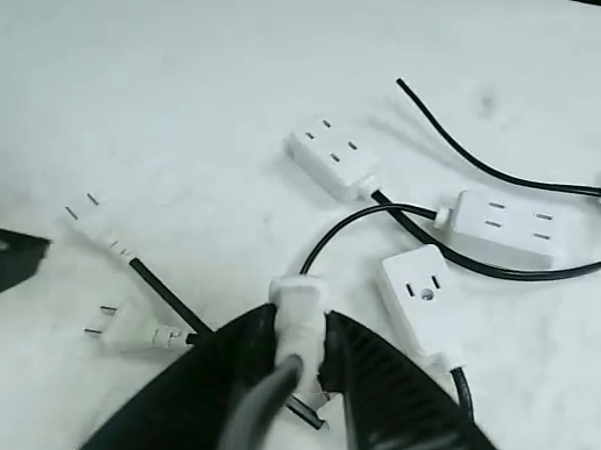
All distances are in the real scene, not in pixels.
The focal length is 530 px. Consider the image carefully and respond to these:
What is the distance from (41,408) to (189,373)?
0.17 metres

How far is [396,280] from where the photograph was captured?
0.759 feet

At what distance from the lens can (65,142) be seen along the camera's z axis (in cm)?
33.8

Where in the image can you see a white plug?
(296,295)

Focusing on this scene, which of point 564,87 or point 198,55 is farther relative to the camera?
point 198,55

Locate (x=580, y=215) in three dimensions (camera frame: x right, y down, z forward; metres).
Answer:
(0.141, -0.005, 0.267)

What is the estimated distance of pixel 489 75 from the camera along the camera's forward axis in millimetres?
335

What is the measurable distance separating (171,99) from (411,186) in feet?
0.56

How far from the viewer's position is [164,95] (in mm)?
353

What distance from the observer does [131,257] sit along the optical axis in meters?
0.28

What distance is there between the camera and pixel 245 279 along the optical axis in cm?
26.2

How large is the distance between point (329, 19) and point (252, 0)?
67mm

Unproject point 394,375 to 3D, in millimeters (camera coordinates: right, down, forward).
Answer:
(19, 30, 105)

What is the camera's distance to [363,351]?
0.378 feet

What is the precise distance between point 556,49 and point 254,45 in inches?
7.87

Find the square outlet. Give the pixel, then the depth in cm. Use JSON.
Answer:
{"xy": [418, 293], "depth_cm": 22.7}

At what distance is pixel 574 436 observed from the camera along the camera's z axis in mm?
207

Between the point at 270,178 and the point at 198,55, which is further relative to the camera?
the point at 198,55

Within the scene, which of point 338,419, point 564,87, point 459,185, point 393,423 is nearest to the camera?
point 393,423
